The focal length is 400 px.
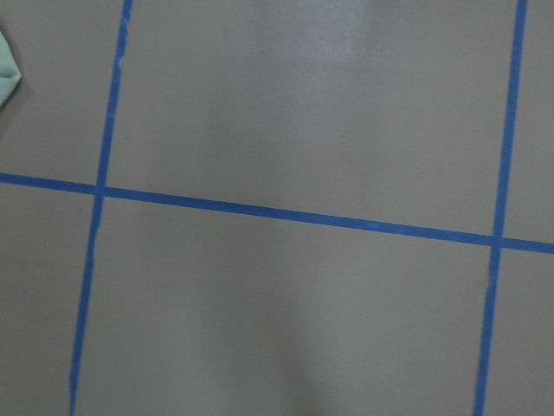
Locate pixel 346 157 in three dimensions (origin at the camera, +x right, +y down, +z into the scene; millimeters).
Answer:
(69, -50, 404)

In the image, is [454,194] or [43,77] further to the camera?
[43,77]

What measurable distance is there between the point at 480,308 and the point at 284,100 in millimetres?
284

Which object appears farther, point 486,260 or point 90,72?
point 90,72

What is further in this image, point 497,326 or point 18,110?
point 18,110

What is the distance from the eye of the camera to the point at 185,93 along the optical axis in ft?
1.359

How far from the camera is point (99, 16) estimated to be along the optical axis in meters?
0.423

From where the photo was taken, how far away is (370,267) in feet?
1.308

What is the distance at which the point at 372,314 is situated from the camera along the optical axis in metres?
0.397

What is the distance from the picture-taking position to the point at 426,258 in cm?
39.6

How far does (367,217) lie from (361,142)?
0.250 ft

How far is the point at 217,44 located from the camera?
415mm

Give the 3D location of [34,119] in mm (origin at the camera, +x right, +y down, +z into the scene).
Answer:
(-257, -92, 422)

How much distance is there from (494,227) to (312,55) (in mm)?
250

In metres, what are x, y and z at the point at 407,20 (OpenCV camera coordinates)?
(0.131, -0.189, 0.406)

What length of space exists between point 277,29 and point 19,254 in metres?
0.355

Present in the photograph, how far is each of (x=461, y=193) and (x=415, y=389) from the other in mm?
198

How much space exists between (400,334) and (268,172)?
0.207m

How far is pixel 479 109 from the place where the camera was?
15.70 inches

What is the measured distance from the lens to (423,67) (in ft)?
1.323

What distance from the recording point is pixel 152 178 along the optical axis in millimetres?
413
